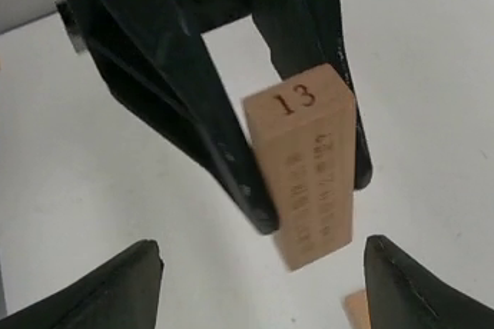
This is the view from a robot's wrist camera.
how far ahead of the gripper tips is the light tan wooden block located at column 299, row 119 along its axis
2.1 centimeters
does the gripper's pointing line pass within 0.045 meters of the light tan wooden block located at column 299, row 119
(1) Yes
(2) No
(1)
